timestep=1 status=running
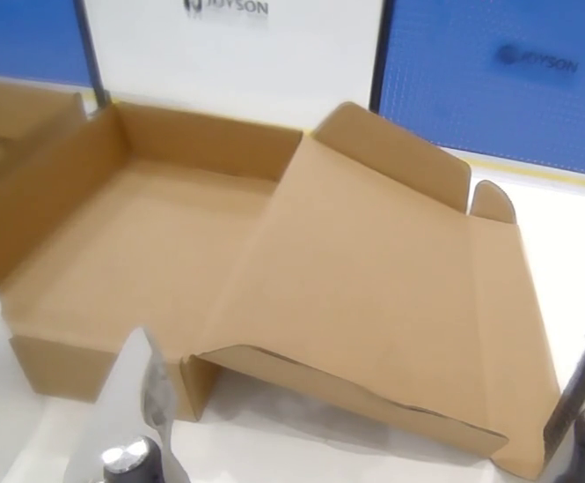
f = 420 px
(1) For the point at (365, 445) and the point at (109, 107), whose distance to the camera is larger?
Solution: point at (109, 107)
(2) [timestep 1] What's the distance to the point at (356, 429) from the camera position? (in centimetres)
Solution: 28.0
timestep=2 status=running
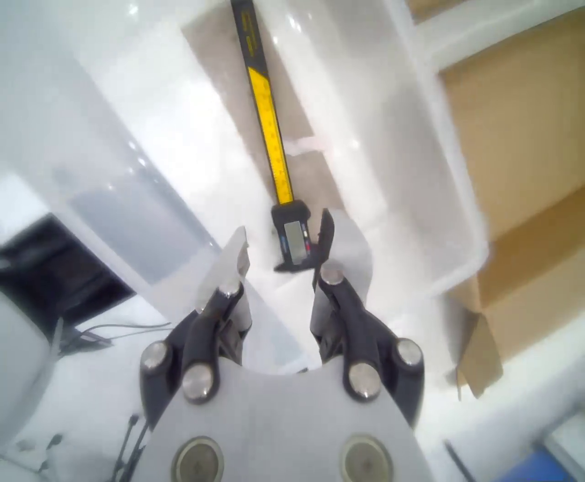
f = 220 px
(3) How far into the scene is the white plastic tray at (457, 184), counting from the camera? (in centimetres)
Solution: 13.5
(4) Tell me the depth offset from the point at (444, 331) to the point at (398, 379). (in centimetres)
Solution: -24.1
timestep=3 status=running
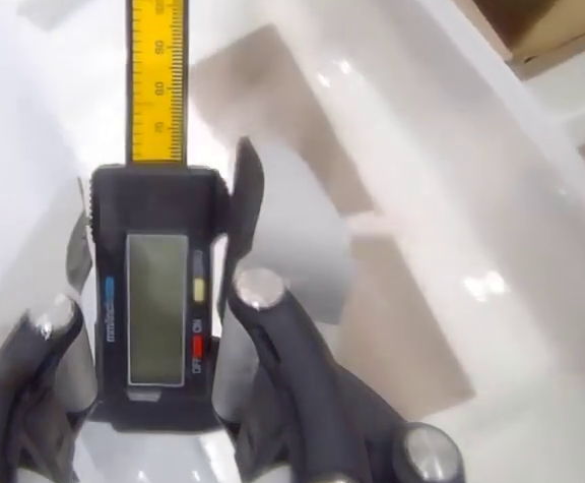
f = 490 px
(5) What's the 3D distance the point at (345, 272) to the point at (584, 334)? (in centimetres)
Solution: 19.0
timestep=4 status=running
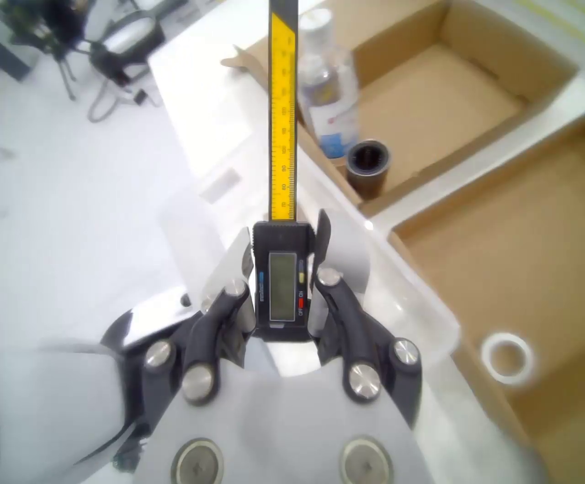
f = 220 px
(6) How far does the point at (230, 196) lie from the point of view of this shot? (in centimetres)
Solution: 33.7
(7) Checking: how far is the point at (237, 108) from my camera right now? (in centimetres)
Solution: 43.9
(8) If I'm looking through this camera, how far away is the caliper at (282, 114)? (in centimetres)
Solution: 11.0
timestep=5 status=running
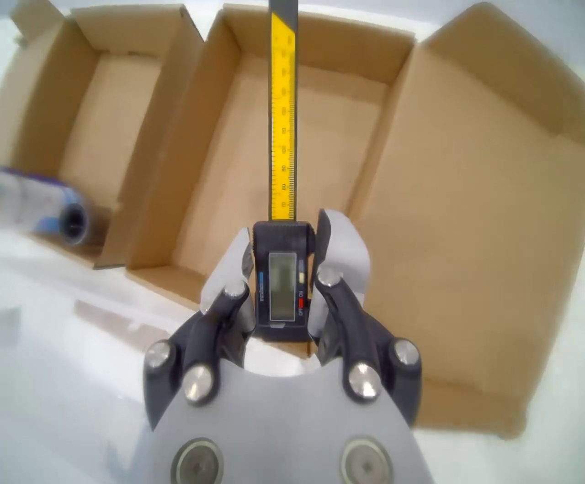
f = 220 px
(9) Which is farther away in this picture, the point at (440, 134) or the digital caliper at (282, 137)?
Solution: point at (440, 134)
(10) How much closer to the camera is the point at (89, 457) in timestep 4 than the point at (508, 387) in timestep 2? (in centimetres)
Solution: 8.7
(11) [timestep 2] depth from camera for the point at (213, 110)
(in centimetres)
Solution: 18.1
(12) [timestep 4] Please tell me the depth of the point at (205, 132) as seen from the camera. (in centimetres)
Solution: 44.8
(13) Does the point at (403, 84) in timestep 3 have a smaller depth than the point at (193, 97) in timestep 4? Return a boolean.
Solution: true
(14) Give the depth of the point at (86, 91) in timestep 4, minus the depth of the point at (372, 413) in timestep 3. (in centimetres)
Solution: 221.0
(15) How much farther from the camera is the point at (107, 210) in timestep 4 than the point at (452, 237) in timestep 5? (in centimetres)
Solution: 135.6
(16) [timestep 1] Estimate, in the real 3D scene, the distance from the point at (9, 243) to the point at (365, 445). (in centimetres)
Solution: 34.1
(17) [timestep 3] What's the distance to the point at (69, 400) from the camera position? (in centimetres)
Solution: 8.5
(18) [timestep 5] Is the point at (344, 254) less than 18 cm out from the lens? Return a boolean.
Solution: true
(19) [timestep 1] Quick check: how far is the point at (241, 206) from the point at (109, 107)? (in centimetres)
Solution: 17.6
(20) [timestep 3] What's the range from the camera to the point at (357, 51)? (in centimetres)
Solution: 26.6
